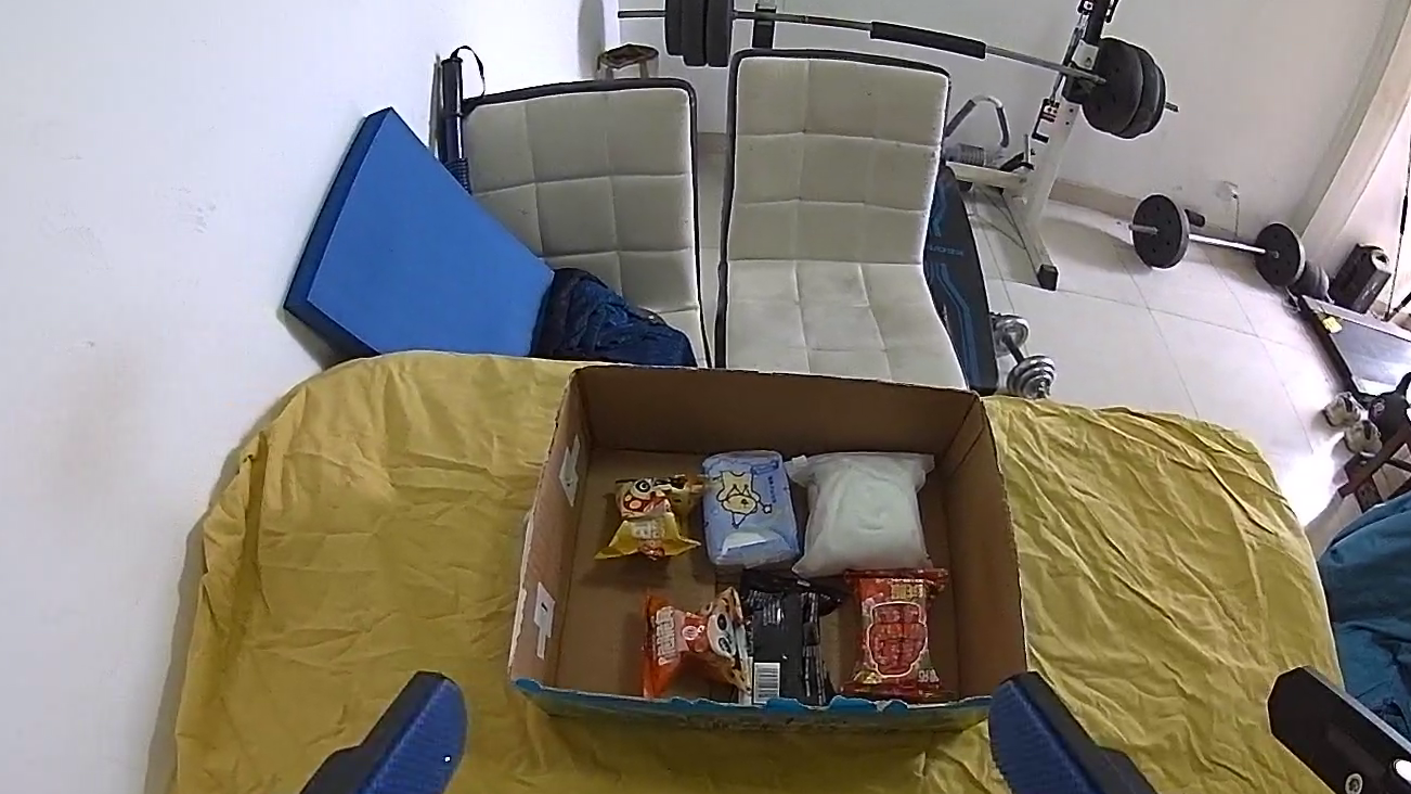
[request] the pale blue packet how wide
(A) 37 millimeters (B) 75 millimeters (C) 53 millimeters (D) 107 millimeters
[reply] B
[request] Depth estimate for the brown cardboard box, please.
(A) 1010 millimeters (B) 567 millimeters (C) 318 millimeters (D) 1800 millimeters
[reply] B
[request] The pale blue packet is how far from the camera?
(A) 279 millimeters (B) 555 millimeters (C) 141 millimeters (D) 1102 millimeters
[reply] B
